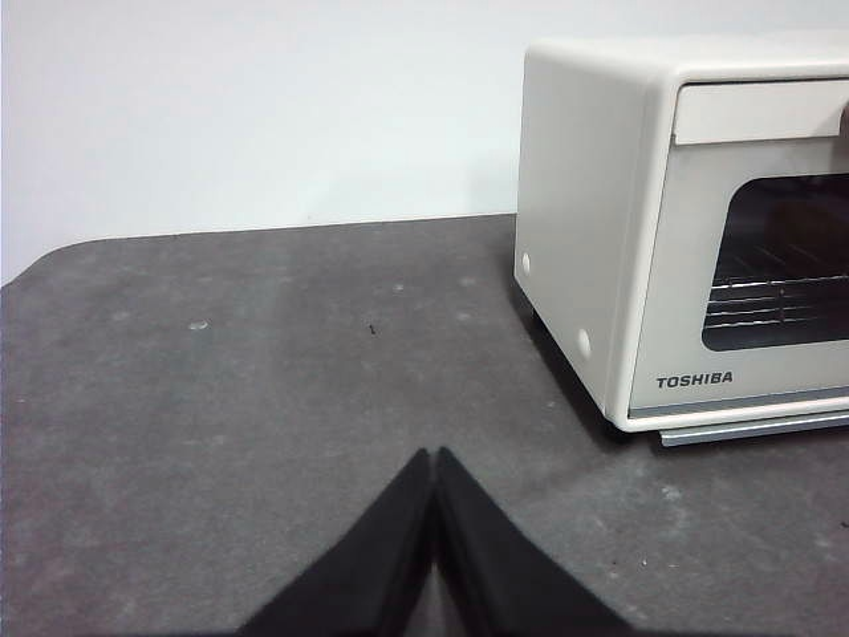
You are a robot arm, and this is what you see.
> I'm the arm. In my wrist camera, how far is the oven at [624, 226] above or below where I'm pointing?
Up by 0.5 inches.
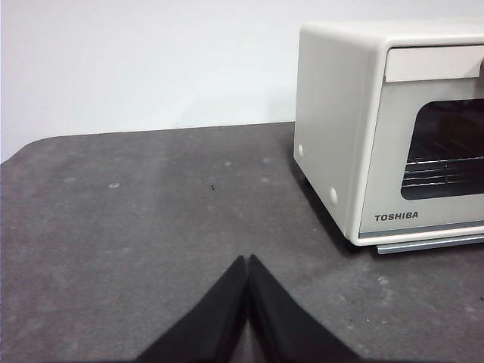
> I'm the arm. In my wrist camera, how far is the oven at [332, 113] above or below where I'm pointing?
Up by 0.6 inches.
